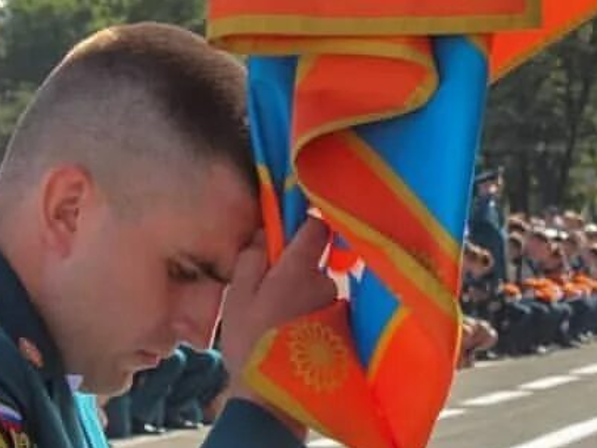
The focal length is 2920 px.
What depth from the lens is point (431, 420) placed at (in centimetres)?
304

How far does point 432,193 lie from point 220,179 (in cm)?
22

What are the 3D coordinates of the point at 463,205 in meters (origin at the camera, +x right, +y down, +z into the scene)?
(0.17, -0.02, 3.05)

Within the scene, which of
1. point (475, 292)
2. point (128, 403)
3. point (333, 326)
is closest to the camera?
point (333, 326)

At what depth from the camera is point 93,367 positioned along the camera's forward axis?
123 inches

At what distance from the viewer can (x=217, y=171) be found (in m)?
3.04

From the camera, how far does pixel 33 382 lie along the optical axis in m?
3.02

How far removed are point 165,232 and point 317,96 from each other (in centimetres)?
21

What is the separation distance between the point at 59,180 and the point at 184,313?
0.19 meters

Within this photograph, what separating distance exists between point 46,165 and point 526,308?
110 feet

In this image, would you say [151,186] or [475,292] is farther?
[475,292]

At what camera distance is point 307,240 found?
9.78 feet

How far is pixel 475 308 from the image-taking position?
3453cm

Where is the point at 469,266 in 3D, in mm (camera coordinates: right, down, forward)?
(1656, 407, 28252)

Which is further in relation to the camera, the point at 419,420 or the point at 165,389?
the point at 165,389

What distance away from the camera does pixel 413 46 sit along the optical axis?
3.05 m

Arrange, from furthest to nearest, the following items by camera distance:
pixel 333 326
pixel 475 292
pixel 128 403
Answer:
pixel 475 292 > pixel 128 403 > pixel 333 326

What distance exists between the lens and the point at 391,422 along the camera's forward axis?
3.03 meters

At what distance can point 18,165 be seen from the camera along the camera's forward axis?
3.12 meters

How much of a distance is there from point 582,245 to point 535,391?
634 inches

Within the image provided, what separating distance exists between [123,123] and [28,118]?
0.15m

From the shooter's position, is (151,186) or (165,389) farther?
(165,389)

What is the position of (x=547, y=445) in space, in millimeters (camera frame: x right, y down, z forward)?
(1748, 1556, 20429)
